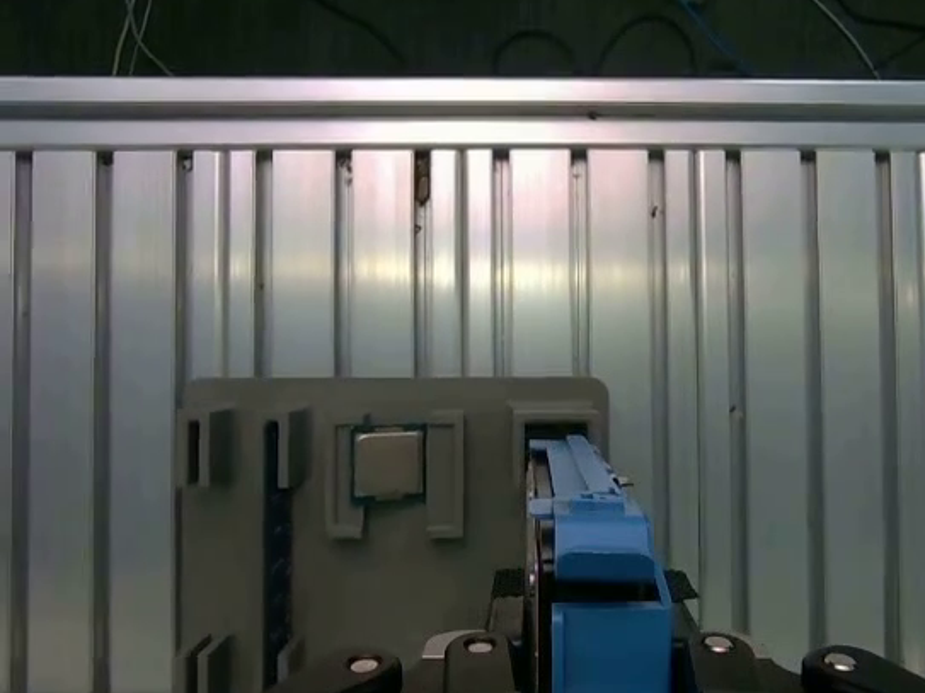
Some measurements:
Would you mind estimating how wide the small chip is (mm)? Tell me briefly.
In reality, the small chip is 33 millimetres wide.
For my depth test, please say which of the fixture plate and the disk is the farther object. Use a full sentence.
Ranking the fixture plate and the disk by depth, the farther comes out as the fixture plate.
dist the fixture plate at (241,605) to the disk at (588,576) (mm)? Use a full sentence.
As the crow flies, the fixture plate to the disk is 269 millimetres.
